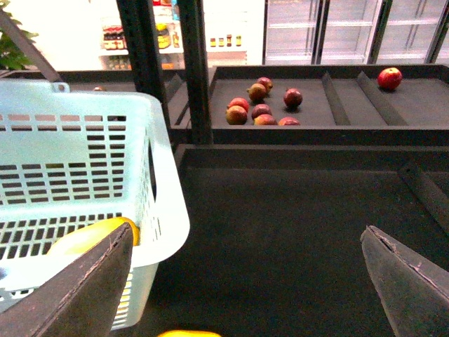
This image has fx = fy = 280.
Give the lateral move that would center the gripper on the light-blue basket at <75, 171>. Report lengths in centimeters. Just the number. Use signs: + is left.
Answer:
22.7
Does the TCP fall short of the light-blue basket at <75, 171> after 10 cm along its heading? Answer yes or no.
Answer:
yes
